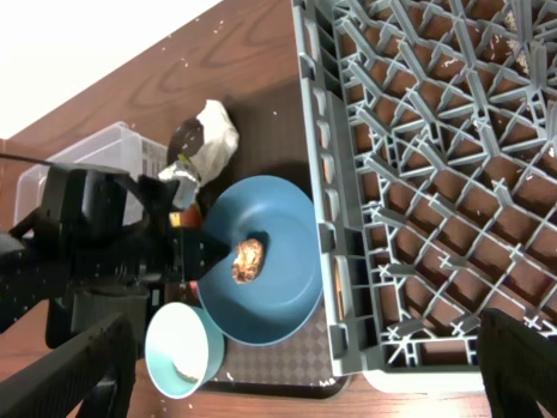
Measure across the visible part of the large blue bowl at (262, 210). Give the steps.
Real span: about 20.8 cm
Opposite edges: (250, 179), (265, 344)
Span in pixels = sqrt((265 - 250)^2 + (344 - 179)^2) = 166 px
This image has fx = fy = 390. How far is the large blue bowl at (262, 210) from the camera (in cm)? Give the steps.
Distance = focal length * real span / span in pixels = 390 * 20.8 / 166 = 48.9 cm
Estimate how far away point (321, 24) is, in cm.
48.9
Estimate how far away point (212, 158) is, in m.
0.58
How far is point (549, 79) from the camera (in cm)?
37.2
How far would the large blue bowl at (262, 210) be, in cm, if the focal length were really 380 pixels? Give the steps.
Distance = focal length * real span / span in pixels = 380 * 20.8 / 166 = 47.6 cm
